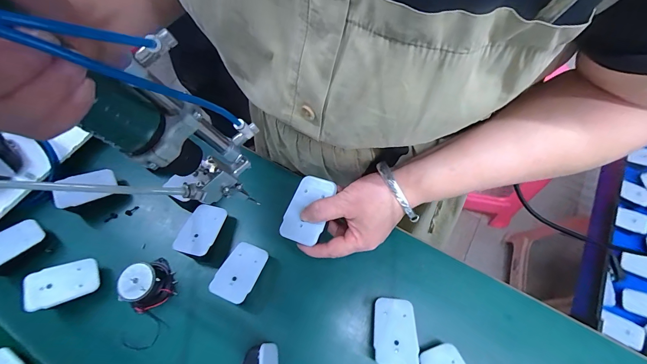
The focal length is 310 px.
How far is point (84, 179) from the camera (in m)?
0.419
